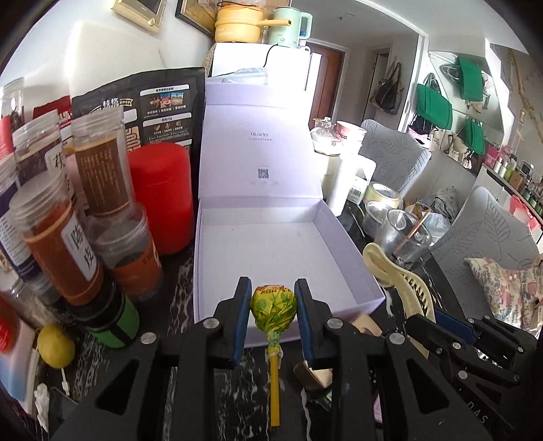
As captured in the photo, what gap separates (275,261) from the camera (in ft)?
1.043

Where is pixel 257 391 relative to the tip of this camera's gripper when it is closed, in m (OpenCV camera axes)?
(-0.014, 0.137, 0.042)

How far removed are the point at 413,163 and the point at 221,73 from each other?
885 millimetres

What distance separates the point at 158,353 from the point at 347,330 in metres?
0.074

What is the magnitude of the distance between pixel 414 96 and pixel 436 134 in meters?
0.442

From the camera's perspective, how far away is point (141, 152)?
22.7 cm

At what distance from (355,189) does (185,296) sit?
1.463 feet

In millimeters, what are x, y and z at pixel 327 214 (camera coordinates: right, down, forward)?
(101, -27, 357)

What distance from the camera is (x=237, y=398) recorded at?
0.534 feet

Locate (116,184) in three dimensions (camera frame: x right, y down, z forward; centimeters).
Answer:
(-14.8, -4.4, 15.7)

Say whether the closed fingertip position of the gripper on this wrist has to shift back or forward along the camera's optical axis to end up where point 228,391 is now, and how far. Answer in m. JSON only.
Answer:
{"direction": "forward", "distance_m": 0.037}

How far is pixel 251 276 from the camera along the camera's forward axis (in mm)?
288

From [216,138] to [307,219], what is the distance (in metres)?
0.232

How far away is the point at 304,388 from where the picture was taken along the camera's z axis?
17.9cm

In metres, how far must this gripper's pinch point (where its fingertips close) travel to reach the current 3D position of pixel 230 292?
0.152

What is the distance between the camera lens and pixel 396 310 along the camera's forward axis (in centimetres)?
26.9

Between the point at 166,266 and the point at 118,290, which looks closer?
the point at 118,290

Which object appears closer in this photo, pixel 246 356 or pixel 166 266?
pixel 246 356

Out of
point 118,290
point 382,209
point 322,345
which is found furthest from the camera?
point 382,209

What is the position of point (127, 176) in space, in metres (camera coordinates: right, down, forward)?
(-0.144, -0.054, 0.170)

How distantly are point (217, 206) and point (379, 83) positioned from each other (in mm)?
2485

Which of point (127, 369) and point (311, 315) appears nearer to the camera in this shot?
point (127, 369)

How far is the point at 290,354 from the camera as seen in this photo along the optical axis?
211mm

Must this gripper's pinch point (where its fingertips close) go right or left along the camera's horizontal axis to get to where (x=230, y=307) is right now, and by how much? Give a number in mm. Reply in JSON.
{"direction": "left", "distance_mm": 18}

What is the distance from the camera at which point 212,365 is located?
2.56 inches

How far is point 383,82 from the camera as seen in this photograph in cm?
160.2

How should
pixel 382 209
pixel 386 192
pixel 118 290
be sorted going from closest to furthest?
pixel 118 290, pixel 382 209, pixel 386 192
